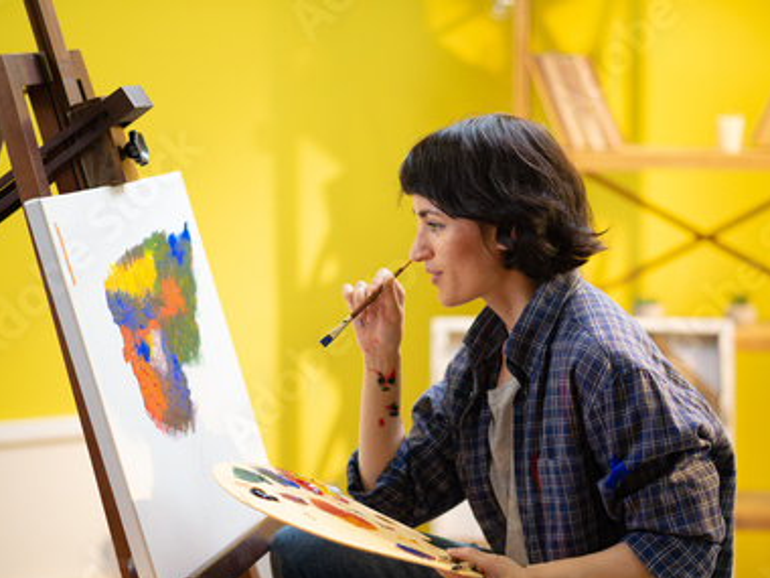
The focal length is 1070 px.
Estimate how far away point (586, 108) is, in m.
2.336
